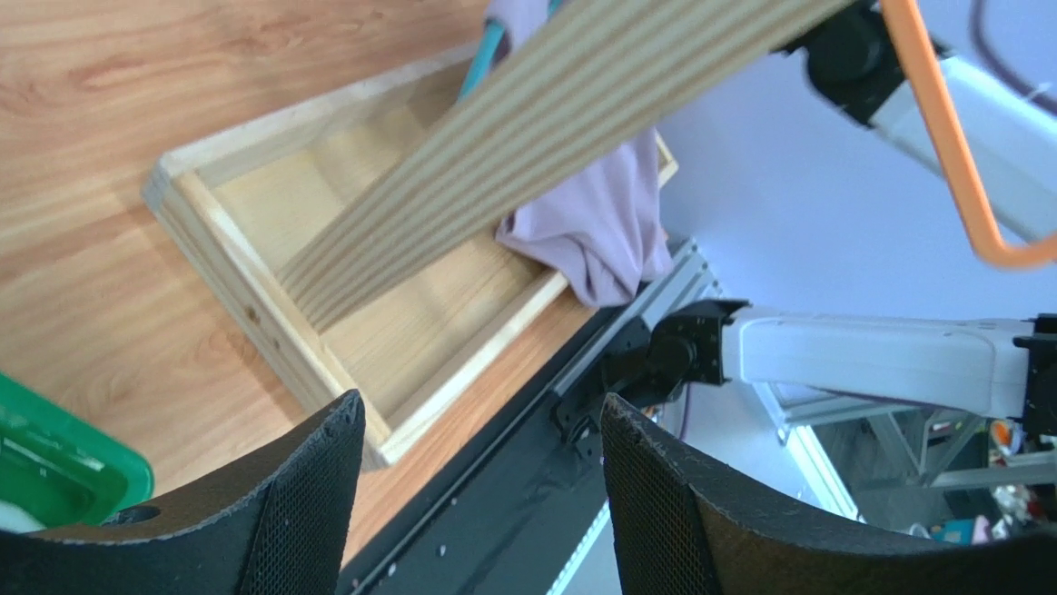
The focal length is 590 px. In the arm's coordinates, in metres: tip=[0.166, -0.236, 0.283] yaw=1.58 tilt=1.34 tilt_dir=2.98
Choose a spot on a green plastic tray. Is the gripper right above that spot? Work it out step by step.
Green plastic tray: at (44, 457)
Spot straight below the gripper: (205, 505)
Gap right in the image ≈ -0.086 m
Gap up in the image ≈ 0.014 m
Image right, in the arm's axes = (cos(yaw), sin(yaw)) = (cos(1.58), sin(1.58)) = (-0.009, 1.000)
Image up, in the arm's axes = (-sin(yaw), cos(yaw)) = (-1.000, -0.009)
Move = gap right × image right + gap up × image up = -0.086 × (-0.009, 1.000) + 0.014 × (-1.000, -0.009) = (-0.013, -0.086) m
Goal = tip + move = (0.166, -0.236) + (-0.013, -0.086) = (0.153, -0.322) m
Distance to move = √((-0.013)² + (-0.086)²) = 0.087 m
Lined up (within 0.02 m)? 0.087 ≥ 0.02, so no
